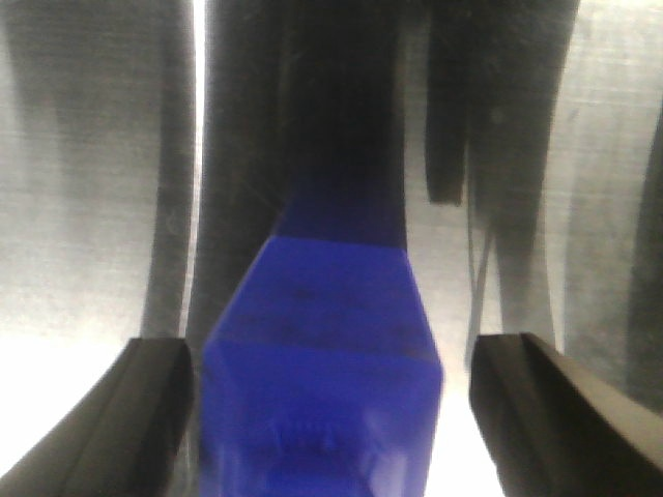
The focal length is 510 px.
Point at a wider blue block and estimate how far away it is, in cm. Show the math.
Location: (323, 372)
Edges: (204, 365), (441, 371)
Size in the image = √((441 − 204)² + (371 − 365)²) = 237 px
True size ≈ 4.2 cm
Depth = focal length × true size ÷ size in the image = 510 × 4.2 ÷ 237 = 9.0 cm
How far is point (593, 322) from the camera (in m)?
0.156
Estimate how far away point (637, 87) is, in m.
0.138
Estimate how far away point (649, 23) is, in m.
0.135
